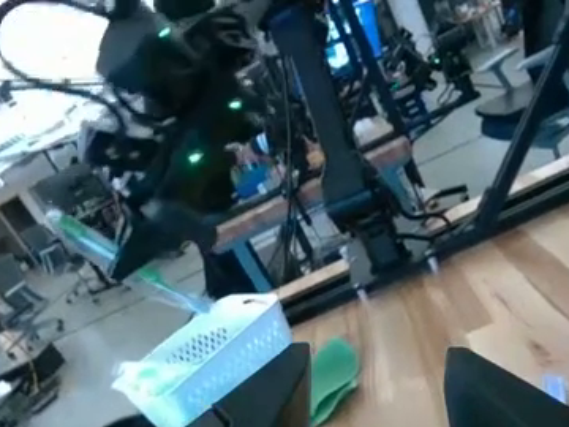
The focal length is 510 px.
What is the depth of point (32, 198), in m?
4.831
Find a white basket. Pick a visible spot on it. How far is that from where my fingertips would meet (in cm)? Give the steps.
Where the fingertips would meet: pixel (381, 378), depth ≈ 11.0 cm
White basket: pixel (226, 361), depth ≈ 56.4 cm
Ahead = object depth − fingertip depth = 56.4 − 11.0 = 45.4 cm
Right of the fingertips ≈ -12.8 cm
Down from the fingertips ≈ 6.1 cm
Straight-line distance = √(ahead² + right² + down²) = √(45.4² + (-12.8)² + 6.1²) = 47.6 cm
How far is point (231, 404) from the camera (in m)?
0.077
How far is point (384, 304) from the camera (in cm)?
68.2
